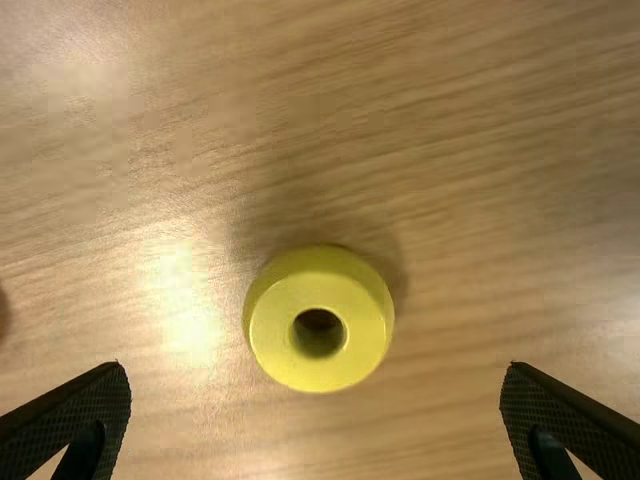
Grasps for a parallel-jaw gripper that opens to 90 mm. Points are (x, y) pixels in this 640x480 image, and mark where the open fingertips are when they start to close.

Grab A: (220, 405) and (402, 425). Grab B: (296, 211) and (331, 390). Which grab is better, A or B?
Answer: B

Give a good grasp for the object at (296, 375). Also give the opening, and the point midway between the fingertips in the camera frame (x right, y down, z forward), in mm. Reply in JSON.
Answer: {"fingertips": [[216, 301], [420, 313]], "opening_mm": 68, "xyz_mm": [2, 22, 129]}

